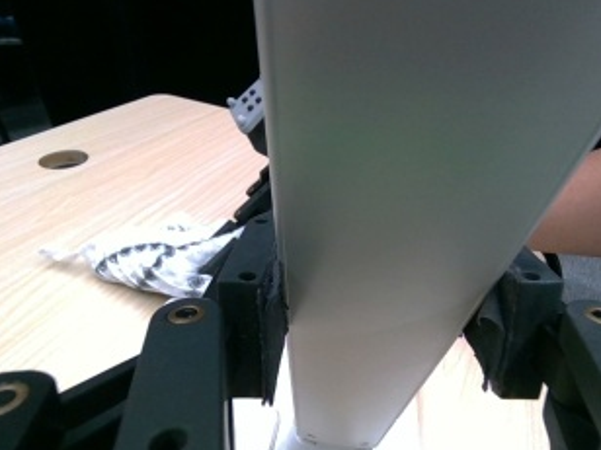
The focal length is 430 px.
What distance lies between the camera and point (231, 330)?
79 mm

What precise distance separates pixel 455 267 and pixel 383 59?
0.04 metres

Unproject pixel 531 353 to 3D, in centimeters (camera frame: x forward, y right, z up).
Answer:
(7.8, 4.4, -2.5)

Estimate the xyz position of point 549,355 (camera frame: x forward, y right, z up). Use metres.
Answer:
(0.073, 0.045, -0.024)

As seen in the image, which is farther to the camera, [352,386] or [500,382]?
[352,386]

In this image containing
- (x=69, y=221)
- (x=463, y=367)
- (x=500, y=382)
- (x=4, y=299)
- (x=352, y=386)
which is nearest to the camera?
(x=500, y=382)

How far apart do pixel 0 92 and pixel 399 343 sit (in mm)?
2699

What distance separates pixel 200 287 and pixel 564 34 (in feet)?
0.96

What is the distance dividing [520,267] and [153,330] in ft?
0.22

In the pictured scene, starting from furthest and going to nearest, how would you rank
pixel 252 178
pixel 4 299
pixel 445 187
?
pixel 252 178
pixel 4 299
pixel 445 187

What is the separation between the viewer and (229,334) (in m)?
0.08

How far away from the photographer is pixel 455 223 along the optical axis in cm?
6.4

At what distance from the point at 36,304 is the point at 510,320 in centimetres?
32.9

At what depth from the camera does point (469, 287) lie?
0.08m

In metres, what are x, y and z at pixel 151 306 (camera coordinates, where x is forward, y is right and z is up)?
(0.315, -0.107, -0.059)

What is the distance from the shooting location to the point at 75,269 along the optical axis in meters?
0.35

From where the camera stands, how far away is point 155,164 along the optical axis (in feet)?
1.65

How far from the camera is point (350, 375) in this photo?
0.12 meters

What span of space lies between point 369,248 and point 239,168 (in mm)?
446

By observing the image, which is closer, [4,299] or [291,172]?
[291,172]

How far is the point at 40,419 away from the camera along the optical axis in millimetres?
56

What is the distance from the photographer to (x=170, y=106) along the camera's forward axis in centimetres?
66.8

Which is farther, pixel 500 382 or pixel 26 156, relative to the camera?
pixel 26 156
